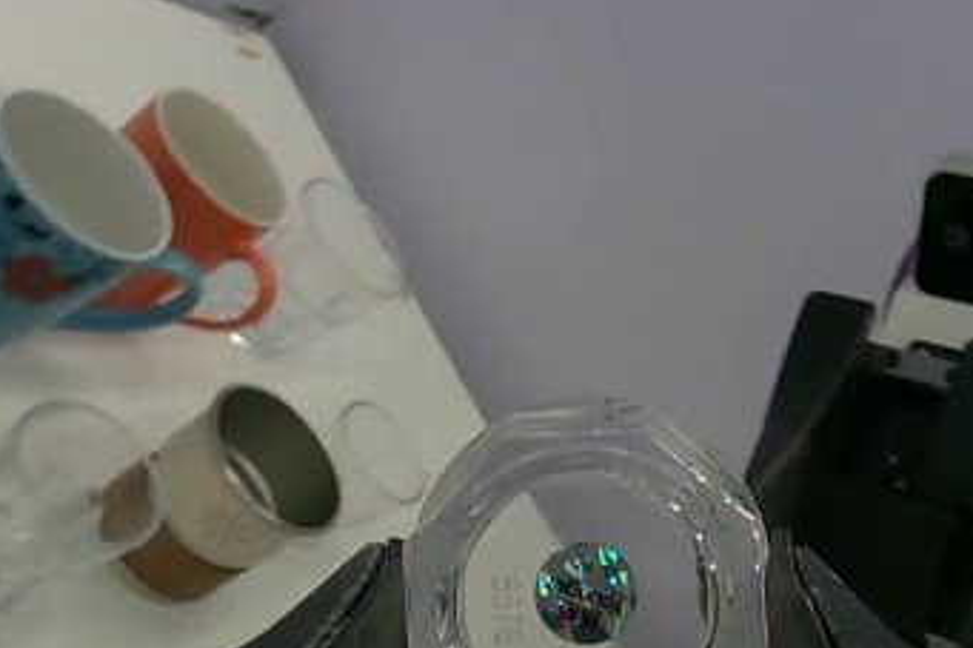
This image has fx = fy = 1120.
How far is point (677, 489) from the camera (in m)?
0.150
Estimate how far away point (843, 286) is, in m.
0.856
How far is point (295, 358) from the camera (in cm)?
70.1
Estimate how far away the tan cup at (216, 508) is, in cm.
49.7
